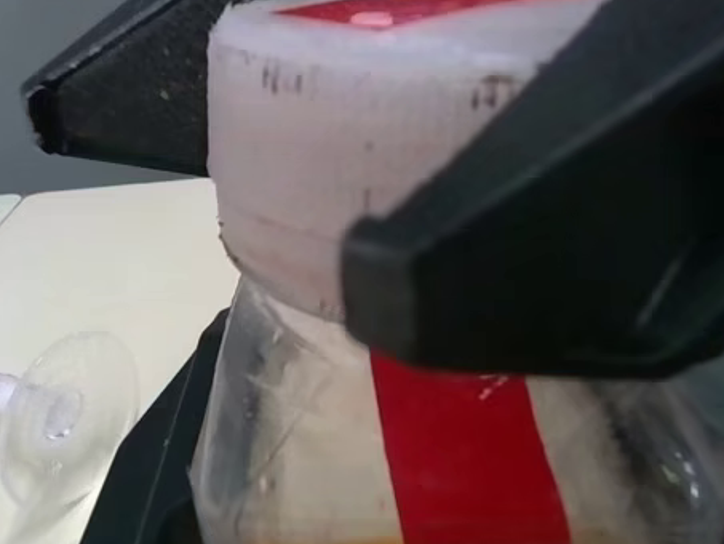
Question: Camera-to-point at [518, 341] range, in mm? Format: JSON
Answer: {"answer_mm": 56}

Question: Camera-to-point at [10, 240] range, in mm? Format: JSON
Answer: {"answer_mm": 463}

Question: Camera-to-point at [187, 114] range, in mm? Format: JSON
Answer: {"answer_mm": 65}

